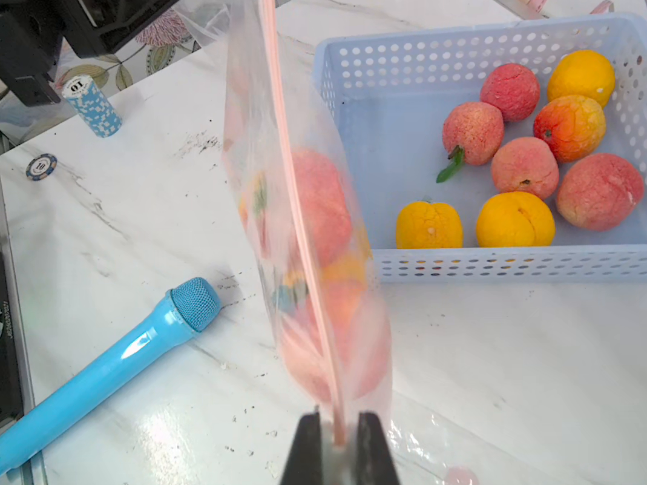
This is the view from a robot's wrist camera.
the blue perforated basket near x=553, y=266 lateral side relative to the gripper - right
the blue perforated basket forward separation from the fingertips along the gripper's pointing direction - 22 centimeters
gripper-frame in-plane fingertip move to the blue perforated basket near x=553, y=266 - right: 18 centimeters; down: 10 centimeters
